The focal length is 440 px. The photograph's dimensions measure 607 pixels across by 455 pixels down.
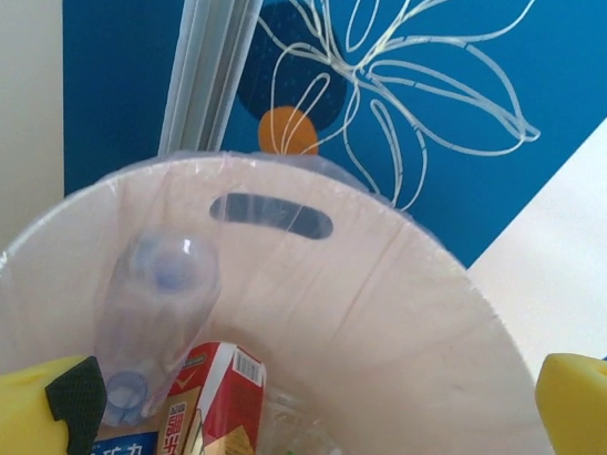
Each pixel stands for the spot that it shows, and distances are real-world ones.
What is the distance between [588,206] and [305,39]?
0.778ft

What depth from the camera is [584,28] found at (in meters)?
0.25

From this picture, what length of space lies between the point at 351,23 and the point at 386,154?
10.1 cm

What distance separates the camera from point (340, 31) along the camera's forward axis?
315mm

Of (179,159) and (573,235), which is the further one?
(573,235)

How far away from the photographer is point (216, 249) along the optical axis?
30.1 centimetres

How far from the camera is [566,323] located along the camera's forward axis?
1.112 ft

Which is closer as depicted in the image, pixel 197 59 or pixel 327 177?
pixel 327 177

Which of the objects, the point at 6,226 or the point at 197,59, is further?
the point at 197,59

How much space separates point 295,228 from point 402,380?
4.94 inches

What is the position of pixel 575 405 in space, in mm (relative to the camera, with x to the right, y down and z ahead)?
(51, 33, 81)

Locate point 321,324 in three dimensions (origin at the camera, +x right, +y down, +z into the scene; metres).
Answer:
(0.014, 0.074, 0.333)

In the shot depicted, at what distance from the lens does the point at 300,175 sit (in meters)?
0.29

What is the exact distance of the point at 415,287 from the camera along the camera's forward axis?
0.29 m

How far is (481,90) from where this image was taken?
289mm

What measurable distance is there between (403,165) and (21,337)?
27.0 cm

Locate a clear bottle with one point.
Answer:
(157, 303)

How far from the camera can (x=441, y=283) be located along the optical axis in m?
0.28
